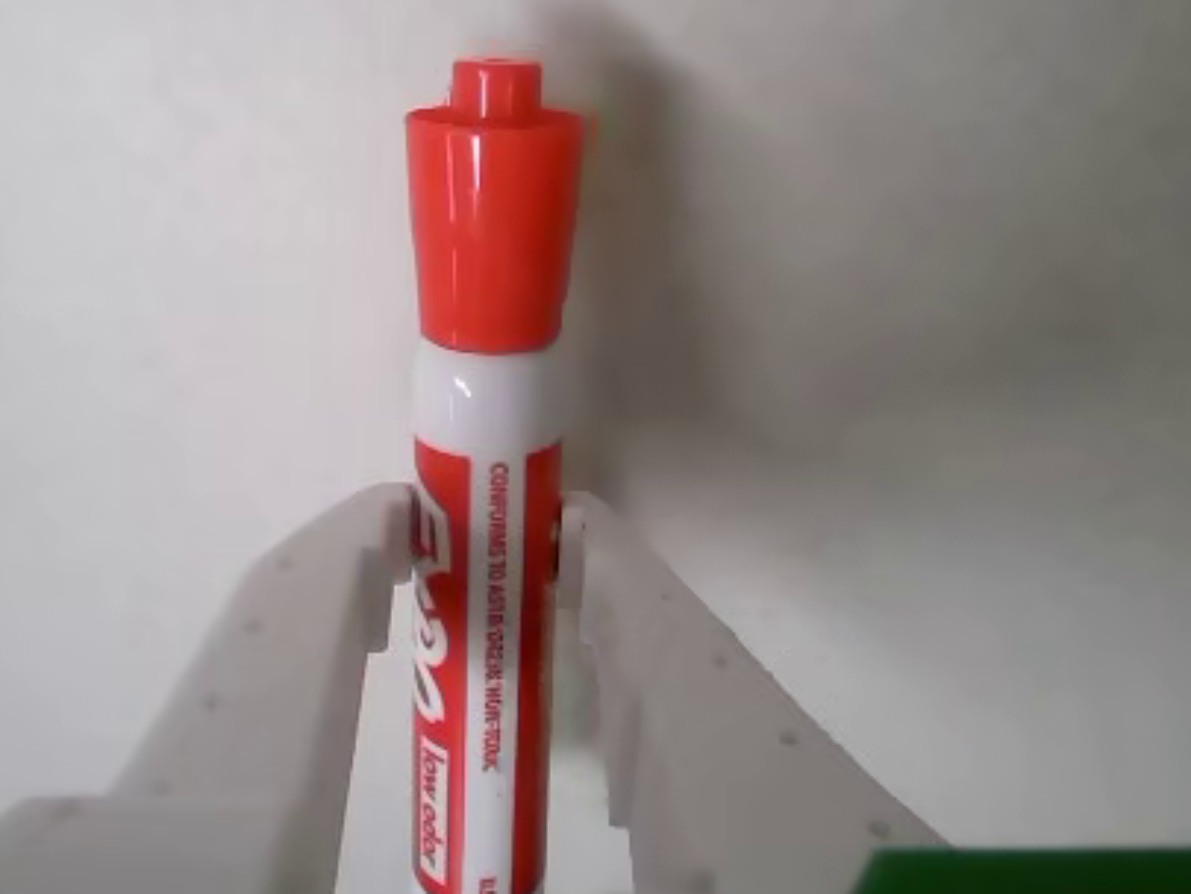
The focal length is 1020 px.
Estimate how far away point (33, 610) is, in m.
0.181
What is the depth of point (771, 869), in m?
0.075
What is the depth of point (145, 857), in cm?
7.3
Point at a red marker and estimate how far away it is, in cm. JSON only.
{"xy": [492, 160], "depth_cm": 12.0}
